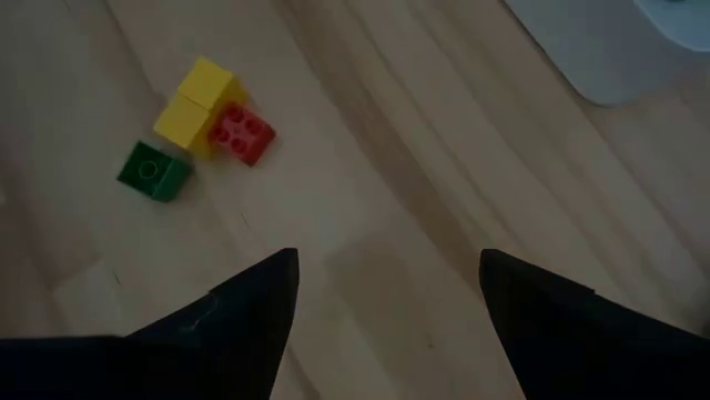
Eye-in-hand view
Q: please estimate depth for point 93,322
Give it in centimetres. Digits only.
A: 25.3
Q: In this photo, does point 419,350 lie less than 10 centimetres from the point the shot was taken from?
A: Nope
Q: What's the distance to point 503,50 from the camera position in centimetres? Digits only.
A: 26.2
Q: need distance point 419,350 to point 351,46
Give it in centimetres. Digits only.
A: 22.2
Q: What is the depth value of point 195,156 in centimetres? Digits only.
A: 26.7
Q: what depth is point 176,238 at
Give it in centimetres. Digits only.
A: 25.8
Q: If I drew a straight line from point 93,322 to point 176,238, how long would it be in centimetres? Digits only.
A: 8.2
